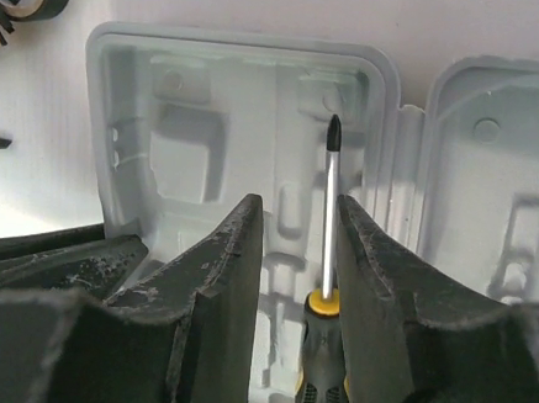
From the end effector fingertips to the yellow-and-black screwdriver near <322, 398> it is 0.100 m.
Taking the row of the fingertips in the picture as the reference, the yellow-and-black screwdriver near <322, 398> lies below it.
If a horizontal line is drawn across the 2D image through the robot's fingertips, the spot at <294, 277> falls below it.
